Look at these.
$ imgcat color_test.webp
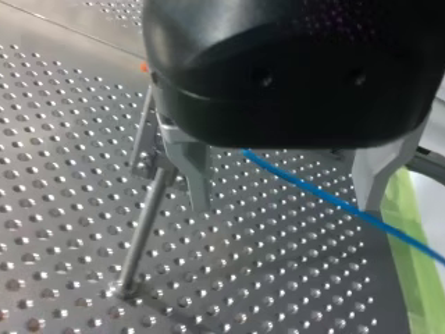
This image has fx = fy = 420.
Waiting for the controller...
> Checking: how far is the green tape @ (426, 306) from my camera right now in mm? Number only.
354
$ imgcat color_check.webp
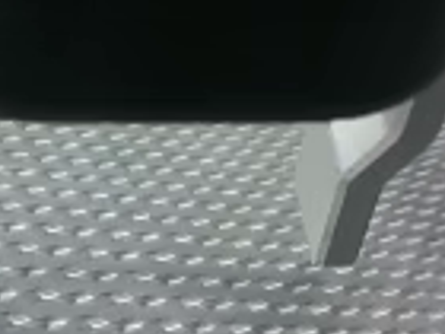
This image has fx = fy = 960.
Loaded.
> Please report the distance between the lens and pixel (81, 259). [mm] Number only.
355
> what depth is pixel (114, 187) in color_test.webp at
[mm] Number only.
337
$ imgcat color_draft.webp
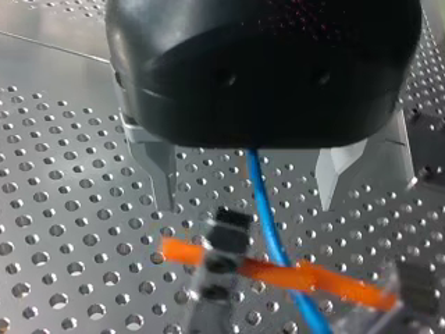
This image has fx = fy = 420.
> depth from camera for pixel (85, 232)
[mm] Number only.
246
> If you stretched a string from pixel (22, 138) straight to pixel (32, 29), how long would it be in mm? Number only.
149
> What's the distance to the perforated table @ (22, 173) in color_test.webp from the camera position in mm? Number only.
319
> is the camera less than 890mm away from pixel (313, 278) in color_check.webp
Yes.
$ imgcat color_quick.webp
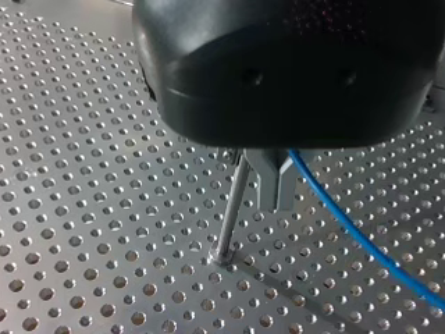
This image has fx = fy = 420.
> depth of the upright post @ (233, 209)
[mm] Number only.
257
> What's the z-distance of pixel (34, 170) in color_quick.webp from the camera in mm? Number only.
334
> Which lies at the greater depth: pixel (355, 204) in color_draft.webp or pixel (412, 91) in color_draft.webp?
pixel (412, 91) in color_draft.webp
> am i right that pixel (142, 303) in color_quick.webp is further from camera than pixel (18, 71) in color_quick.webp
No.
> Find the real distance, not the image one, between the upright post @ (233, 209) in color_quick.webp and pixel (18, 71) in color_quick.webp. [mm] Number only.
267
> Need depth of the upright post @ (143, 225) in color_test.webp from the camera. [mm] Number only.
235
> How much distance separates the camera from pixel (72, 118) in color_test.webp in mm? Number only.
377
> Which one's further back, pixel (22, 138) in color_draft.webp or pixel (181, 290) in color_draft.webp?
pixel (22, 138) in color_draft.webp
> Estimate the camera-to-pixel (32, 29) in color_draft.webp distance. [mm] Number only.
389
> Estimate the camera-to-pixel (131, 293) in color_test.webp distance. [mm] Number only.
276
